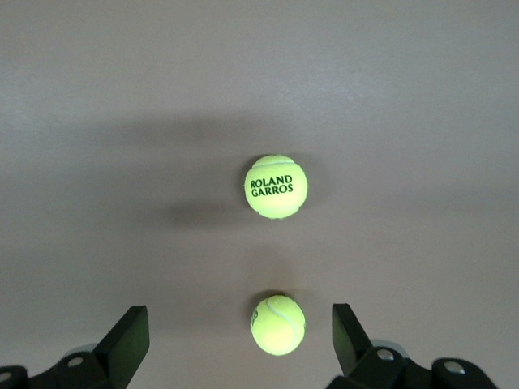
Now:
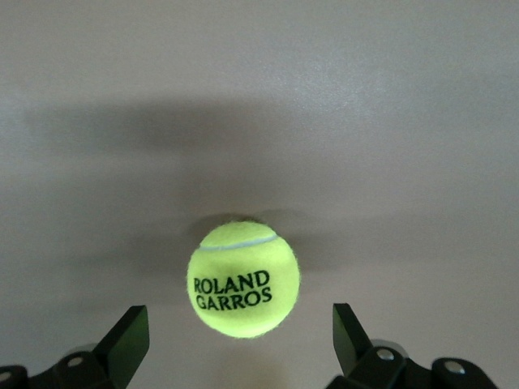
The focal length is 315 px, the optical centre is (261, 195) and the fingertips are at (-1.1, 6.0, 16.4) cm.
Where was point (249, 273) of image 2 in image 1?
[282, 176]
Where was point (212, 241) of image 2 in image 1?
[261, 162]
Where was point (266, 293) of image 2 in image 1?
[290, 187]
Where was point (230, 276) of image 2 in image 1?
[272, 177]
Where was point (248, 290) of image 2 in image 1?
[281, 184]
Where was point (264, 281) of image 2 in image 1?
[289, 180]
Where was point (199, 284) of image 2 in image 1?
[254, 183]
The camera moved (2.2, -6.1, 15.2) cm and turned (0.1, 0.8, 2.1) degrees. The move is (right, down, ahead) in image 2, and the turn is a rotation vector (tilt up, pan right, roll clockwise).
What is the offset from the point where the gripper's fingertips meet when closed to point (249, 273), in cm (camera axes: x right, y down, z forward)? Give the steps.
Same point in image 1: (282, 176)
Lens distortion: small
Without the rotation = (282, 176) rotated by (-0.1, -0.8, -2.1) degrees = (277, 176)
Shift in y = 176 - 273 = -97 px
Pixels from centre = 176 - 195 = -19 px
Depth = (focal length × move down - pixels from centre × move ahead) / shift = (315 × (-6.1) - (-19) × 15.2) / (-97) = (-1921.5 - (-288.8)) / (-97) = -1632.7 / (-97) = 16.8 cm
Right of the camera = (x - centre x) × depth / focal length = (249 - 261) × 16.8 / 315 = -0.6 cm
Down from the camera = (y - centre y) × depth / focal length = (273 - 195) × 16.8 / 315 = 4.2 cm
Offset = (right, down, depth) - fingertips = (-0.6, 4.2, 16.8) - (-1.1, 6.0, 16.4) = (0.5, -1.8, 0.4) cm
Would closing now pinch that exact spot? maybe
